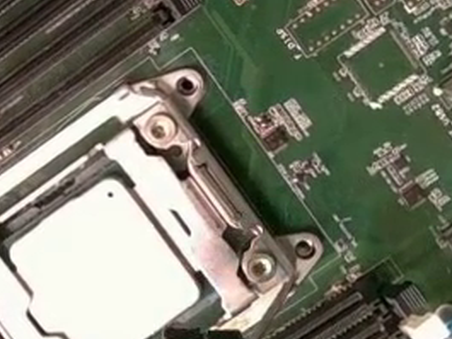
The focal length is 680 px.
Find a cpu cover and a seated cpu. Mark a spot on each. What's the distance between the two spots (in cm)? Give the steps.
Cpu cover: pixel (179, 189), depth ≈ 18.0 cm
Seated cpu: pixel (104, 268), depth ≈ 18.3 cm
Gap in the image plane ≈ 3.0 cm
Depth gap = 18.3 − 18.0 = 0.3 cm
Total distance = √(gap in the image plane² + depth gap²) = √(3.0² + 0.3²) = 3.0 cm
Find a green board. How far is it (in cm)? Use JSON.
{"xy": [427, 147], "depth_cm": 18.3}
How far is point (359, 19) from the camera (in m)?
0.181
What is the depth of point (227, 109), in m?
0.185
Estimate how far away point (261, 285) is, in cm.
18.3
